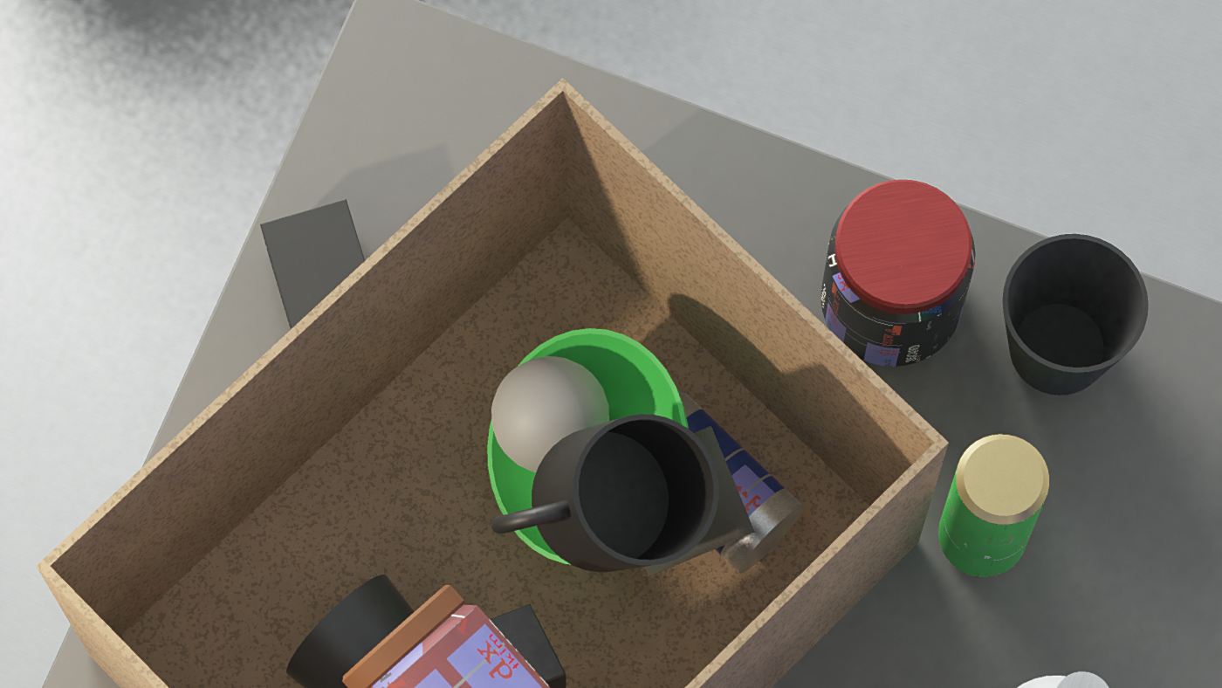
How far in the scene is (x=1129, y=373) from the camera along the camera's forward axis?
7.690ft

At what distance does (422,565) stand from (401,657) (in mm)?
231

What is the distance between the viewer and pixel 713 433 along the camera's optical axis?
2.266 m

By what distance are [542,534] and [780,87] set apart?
1.263m

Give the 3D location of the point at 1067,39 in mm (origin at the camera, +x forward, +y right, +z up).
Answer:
(3396, 402, 268)

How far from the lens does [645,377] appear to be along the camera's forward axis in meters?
2.250

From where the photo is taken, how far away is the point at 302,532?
2.312 metres

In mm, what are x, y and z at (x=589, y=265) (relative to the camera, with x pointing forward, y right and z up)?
(2362, -13, 48)

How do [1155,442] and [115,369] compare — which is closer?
[1155,442]

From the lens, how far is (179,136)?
337.1 centimetres

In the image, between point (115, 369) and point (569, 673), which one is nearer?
point (569, 673)

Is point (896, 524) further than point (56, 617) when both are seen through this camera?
No

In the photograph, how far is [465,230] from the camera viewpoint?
222.2cm

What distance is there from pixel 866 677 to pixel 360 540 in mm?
313

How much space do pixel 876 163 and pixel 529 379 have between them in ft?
3.887

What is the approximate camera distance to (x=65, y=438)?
3.290m

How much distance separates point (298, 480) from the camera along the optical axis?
2.322 meters
